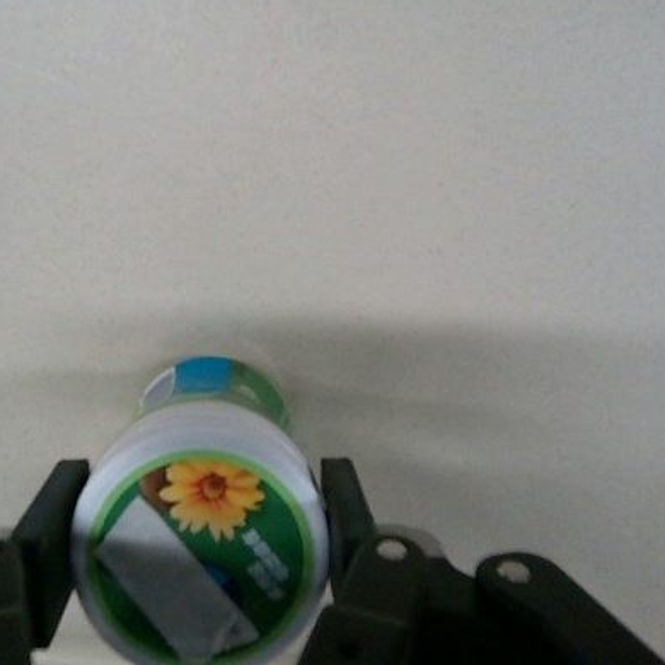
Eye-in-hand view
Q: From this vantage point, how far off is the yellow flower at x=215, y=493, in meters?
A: About 0.13m.
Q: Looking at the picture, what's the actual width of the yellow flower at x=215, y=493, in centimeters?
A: About 2cm.
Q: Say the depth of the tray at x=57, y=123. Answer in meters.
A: About 0.21m.
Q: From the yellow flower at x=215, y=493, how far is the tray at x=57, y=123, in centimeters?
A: About 13cm.
